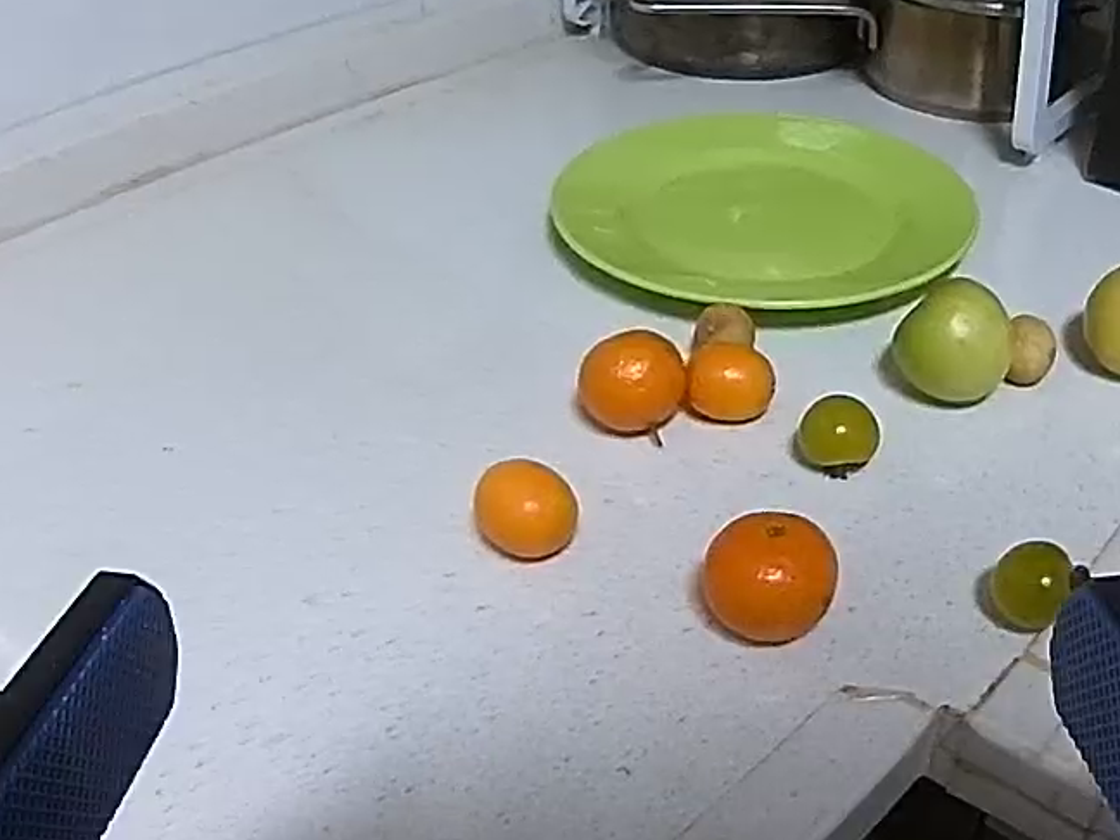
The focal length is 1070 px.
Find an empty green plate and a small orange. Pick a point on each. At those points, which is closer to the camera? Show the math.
Empty green plate: pixel (764, 213), depth ≈ 56.3 cm
Small orange: pixel (526, 507), depth ≈ 34.3 cm
Depths: 34.3 < 56.3
Closer: small orange
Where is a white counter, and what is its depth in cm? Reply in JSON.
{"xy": [211, 420], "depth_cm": 42.4}
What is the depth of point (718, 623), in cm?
32.6
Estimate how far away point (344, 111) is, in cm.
72.8
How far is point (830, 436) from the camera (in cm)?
37.8
